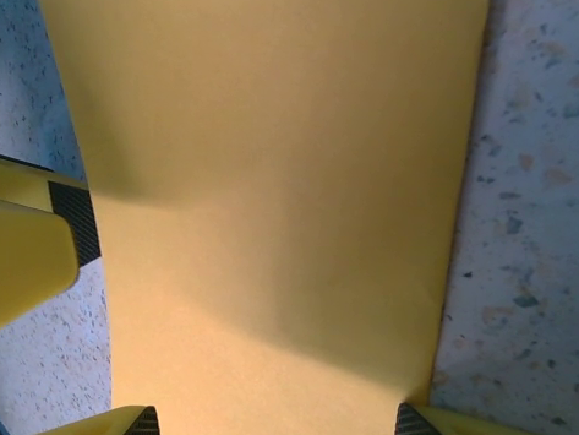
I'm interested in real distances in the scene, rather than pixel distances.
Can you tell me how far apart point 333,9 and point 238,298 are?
6.4 cm

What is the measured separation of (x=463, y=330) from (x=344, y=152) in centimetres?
3.6

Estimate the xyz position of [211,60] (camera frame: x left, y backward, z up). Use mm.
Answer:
(16, -100, 32)

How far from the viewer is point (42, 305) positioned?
22.6 cm

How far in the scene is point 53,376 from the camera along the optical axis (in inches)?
9.45

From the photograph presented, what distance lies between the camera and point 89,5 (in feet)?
0.40

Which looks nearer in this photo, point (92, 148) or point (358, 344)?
point (358, 344)

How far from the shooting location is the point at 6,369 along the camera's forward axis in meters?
0.31

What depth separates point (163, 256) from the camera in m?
0.13

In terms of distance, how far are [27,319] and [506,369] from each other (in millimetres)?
248

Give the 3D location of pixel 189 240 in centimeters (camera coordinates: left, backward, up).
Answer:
(2.5, -11.8, -0.6)

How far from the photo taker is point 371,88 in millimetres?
80

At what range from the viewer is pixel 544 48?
0.07m

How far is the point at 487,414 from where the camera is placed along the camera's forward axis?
0.08 m

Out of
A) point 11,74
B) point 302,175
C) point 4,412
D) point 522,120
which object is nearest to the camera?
point 522,120

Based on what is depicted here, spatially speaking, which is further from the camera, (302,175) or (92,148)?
(92,148)

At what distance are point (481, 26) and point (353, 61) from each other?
2.0cm

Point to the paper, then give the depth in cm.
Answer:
(271, 173), 9.6 cm
